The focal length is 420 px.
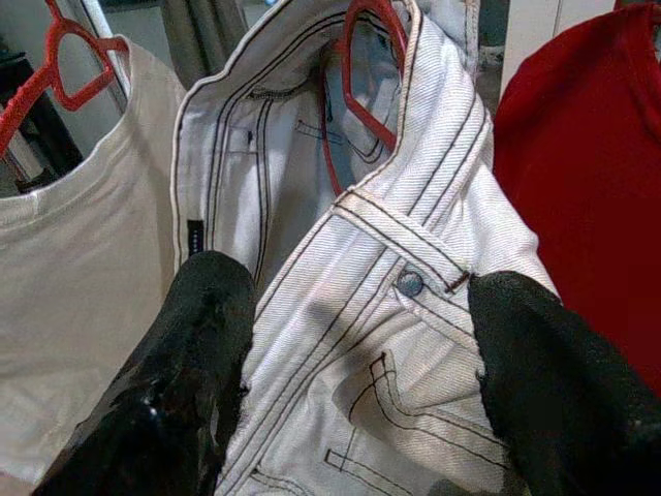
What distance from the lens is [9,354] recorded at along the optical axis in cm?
22.5

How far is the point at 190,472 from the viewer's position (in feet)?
0.203

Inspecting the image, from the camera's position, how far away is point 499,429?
86 millimetres

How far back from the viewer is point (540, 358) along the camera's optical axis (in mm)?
74

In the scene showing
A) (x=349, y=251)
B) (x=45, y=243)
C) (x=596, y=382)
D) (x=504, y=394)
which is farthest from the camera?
(x=45, y=243)

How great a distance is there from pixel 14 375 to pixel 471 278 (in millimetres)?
247

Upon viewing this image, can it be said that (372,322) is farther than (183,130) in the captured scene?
No

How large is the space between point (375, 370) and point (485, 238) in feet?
0.159

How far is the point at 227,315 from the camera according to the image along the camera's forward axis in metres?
0.081

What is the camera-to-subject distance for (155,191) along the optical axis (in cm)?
28.2

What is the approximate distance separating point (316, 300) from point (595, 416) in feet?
0.245

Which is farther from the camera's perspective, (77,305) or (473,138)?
(77,305)

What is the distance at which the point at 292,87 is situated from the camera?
27.3cm

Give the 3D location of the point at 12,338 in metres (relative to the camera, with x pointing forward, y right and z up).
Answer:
(0.227, -0.174, -0.052)

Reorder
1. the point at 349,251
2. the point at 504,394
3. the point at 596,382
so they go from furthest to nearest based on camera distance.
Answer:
the point at 349,251 > the point at 504,394 > the point at 596,382

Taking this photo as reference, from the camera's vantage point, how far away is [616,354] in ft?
0.219

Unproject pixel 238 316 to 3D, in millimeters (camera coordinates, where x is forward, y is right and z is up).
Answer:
(86, -19, -15)

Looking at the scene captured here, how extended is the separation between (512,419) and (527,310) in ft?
0.072

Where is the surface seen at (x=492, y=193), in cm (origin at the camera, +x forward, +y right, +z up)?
(11.4, 4.4, 1.3)

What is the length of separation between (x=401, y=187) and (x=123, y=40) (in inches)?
10.31

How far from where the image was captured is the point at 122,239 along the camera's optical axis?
272 millimetres

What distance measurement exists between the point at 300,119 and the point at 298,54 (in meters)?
0.063

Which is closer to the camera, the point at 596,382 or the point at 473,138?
the point at 596,382
